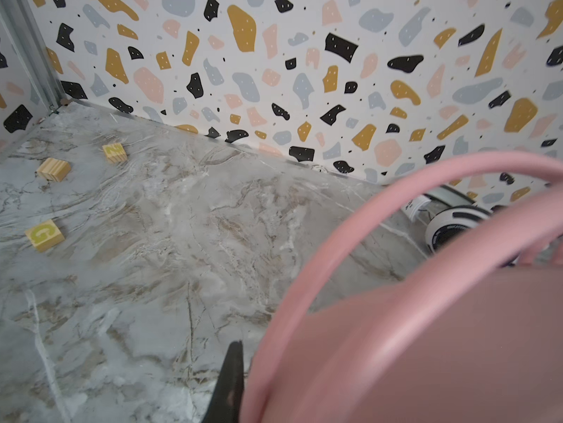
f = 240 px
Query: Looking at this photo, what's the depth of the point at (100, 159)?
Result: roughly 14.8 inches
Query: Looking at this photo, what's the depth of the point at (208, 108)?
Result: roughly 18.8 inches
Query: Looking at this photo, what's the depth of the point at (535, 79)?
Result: roughly 17.1 inches
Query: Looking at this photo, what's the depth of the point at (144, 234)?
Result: roughly 12.6 inches
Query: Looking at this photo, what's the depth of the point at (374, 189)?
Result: roughly 21.5 inches
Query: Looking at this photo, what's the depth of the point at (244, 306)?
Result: roughly 12.0 inches
